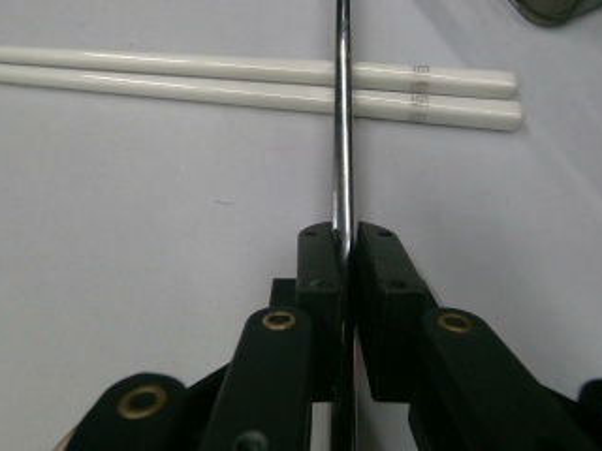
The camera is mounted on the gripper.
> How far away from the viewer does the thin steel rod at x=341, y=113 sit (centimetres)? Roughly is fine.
13 cm.
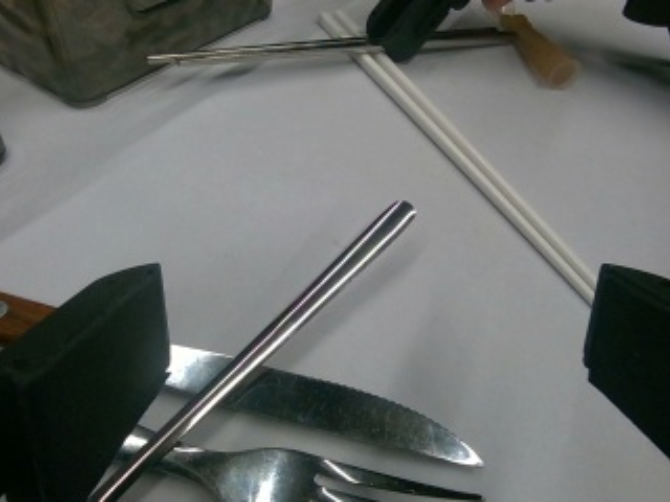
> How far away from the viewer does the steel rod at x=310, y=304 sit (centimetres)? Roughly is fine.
16 cm.
